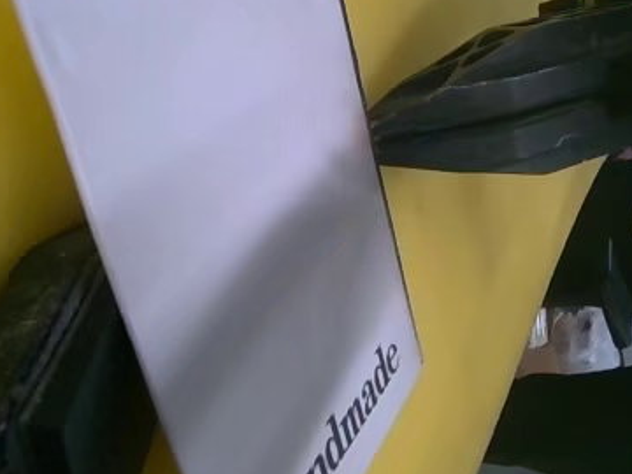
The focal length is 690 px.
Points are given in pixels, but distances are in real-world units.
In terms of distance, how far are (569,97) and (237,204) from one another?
0.089 metres

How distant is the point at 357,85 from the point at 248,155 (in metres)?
0.036

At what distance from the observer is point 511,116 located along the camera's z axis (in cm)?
13.6

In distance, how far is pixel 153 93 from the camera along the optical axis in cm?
7.7

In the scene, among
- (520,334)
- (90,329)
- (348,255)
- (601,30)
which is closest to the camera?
(90,329)

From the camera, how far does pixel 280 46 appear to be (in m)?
0.098

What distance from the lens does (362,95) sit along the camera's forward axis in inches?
4.70

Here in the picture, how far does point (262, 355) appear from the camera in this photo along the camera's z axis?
0.089 meters

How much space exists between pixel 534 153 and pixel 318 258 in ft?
0.202

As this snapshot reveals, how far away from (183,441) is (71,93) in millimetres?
38

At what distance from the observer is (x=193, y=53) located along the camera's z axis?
0.082 m

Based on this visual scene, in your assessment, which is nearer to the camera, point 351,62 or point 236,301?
point 236,301

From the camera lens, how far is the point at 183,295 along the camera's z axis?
0.249 feet

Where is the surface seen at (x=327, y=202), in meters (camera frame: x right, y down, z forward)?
(0.002, -0.005, 0.108)

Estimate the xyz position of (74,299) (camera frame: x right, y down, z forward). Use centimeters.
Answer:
(-2.3, 0.6, 6.7)

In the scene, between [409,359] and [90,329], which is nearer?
[90,329]

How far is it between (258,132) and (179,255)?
24 millimetres

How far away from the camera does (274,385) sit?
0.092m

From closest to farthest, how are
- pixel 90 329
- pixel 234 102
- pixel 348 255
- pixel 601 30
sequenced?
pixel 90 329 < pixel 234 102 < pixel 348 255 < pixel 601 30

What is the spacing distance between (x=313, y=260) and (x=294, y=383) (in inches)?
0.70

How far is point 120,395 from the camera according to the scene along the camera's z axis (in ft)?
0.232

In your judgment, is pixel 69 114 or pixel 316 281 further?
pixel 316 281

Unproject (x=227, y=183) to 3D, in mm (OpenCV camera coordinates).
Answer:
(-11, -7, 85)
